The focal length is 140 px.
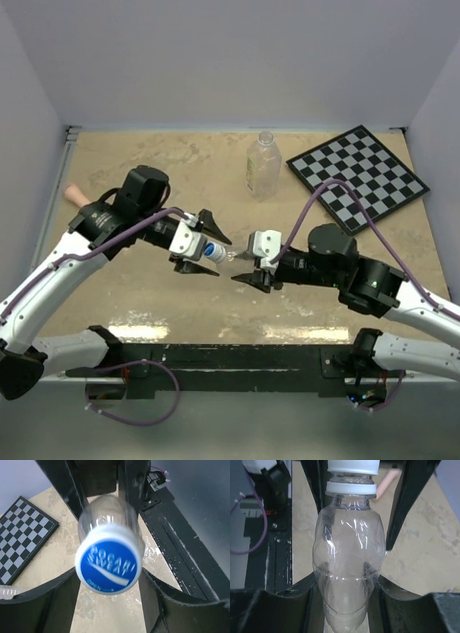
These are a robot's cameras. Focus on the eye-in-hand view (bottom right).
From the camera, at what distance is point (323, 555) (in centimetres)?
8.4

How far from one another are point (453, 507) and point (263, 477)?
77.4cm

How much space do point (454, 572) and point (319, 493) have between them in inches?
22.83

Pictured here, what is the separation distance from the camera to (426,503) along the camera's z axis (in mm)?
630

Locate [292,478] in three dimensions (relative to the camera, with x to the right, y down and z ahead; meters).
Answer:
(-0.209, -0.264, 0.527)

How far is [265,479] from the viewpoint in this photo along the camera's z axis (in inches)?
12.78

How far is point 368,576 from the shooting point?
0.086 meters

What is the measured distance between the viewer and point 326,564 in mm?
82

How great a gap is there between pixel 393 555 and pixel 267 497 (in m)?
0.418

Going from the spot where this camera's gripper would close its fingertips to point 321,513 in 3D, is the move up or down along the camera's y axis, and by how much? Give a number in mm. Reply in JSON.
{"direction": "up", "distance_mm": 41}

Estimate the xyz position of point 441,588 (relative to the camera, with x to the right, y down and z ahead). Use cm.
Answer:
(31.4, 13.3, 46.9)

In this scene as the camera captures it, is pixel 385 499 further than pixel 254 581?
Yes

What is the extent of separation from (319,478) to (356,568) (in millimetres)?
80

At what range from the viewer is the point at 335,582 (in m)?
0.082

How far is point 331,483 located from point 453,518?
2.410 ft

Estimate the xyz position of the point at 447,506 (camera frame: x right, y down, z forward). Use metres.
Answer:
(0.465, -0.196, 0.653)

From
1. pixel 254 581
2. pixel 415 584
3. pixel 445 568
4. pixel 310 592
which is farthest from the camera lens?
pixel 445 568

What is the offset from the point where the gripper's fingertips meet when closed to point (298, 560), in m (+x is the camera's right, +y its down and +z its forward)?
(-0.141, 0.016, 0.258)

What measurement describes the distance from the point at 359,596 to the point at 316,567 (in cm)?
3.2

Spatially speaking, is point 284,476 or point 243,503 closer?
point 284,476

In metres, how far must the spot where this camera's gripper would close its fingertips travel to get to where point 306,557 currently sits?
0.293

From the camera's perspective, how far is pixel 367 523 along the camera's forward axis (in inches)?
3.45

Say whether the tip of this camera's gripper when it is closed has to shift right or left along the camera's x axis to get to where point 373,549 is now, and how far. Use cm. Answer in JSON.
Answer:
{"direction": "right", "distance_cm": 1.7}

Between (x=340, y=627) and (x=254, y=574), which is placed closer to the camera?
(x=340, y=627)

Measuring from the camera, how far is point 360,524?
85mm

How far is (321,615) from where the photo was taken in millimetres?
95

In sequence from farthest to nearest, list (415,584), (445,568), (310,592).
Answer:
(445,568), (415,584), (310,592)
